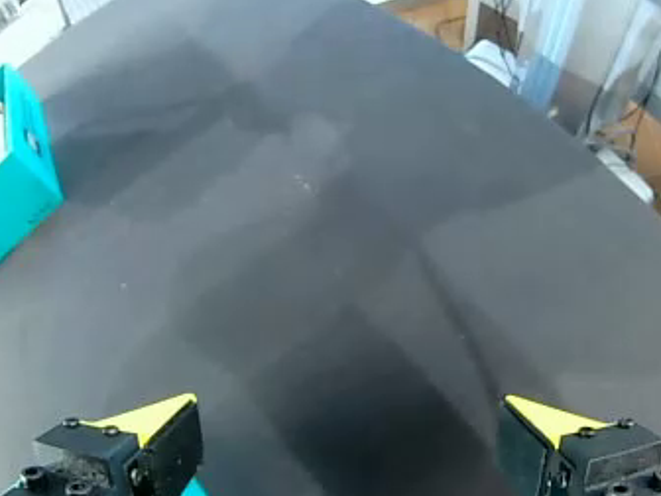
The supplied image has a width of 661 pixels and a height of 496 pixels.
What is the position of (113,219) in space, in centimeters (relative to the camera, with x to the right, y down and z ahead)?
(-30.9, -4.0, 53.3)

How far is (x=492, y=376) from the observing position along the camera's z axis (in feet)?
1.268

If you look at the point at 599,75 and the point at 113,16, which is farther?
the point at 113,16

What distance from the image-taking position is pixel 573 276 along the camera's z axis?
0.420 metres

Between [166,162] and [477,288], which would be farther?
[166,162]

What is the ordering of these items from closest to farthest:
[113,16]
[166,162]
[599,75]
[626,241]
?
[626,241], [166,162], [599,75], [113,16]

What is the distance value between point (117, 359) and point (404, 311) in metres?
0.341

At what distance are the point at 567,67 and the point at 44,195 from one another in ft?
3.272

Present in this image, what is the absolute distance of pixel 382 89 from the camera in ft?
1.890

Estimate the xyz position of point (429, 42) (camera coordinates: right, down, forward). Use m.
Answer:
(0.162, -0.342, 0.618)

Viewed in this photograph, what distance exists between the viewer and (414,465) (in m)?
0.359

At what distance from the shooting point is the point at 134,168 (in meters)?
0.570

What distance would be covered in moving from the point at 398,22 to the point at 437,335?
54.3 cm

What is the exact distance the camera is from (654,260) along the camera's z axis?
1.348 ft

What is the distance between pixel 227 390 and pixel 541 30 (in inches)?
34.09

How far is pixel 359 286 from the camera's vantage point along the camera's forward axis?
0.448m

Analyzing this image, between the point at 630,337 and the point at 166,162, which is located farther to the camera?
the point at 166,162

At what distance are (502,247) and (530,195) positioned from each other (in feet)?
0.279

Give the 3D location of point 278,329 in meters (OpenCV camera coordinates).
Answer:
(-0.056, 0.087, 0.438)

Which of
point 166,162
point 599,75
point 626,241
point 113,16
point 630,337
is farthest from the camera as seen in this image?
point 113,16

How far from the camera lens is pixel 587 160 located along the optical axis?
0.485m

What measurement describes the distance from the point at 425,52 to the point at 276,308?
0.464m

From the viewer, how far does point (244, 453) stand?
383mm
